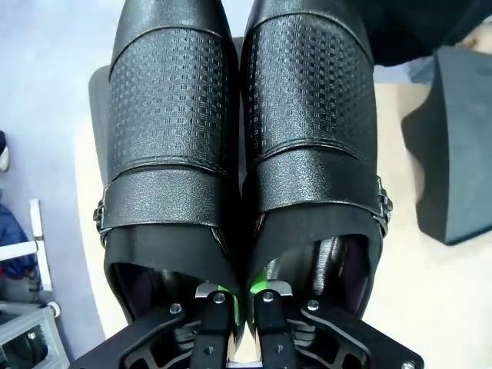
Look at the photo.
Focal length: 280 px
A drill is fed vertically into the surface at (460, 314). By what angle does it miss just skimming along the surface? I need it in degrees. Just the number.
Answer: 90
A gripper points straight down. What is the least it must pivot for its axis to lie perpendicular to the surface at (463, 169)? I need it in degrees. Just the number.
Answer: 15
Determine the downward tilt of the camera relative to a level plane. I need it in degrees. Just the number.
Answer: 86
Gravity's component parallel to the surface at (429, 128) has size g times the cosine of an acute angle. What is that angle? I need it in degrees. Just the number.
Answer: 1
